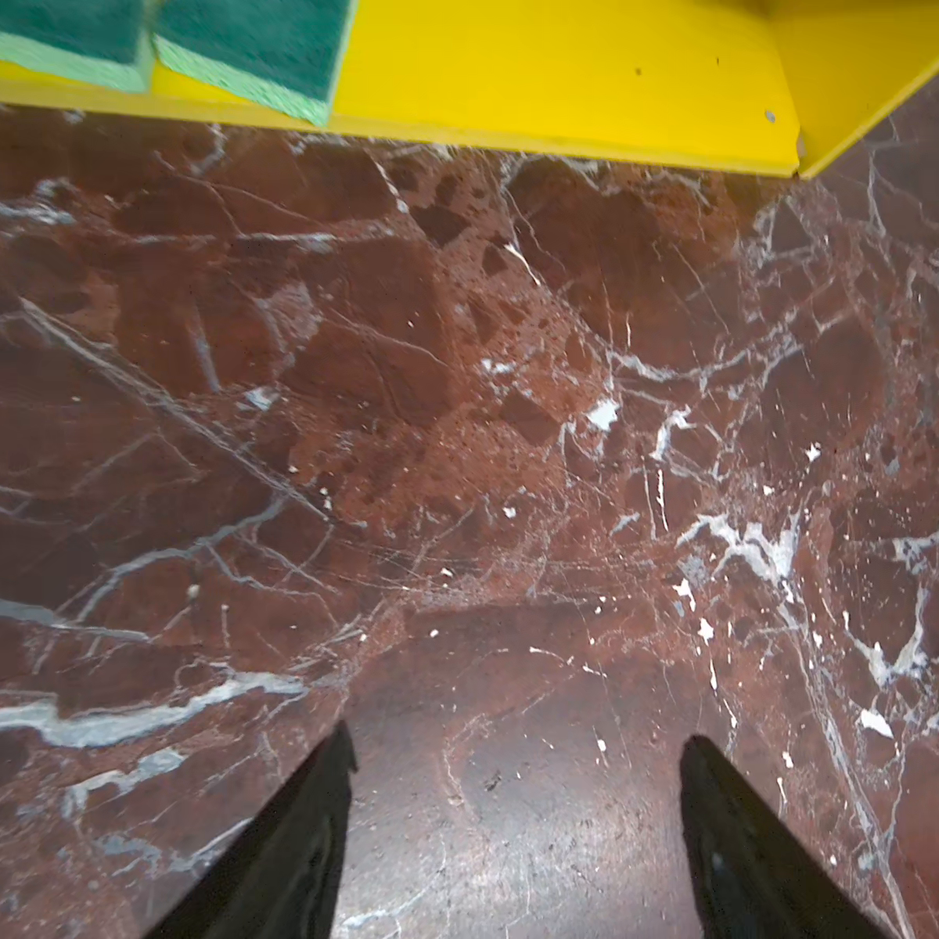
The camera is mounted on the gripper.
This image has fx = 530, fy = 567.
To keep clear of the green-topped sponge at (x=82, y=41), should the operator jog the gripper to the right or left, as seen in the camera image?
Right

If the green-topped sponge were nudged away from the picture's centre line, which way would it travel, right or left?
Left

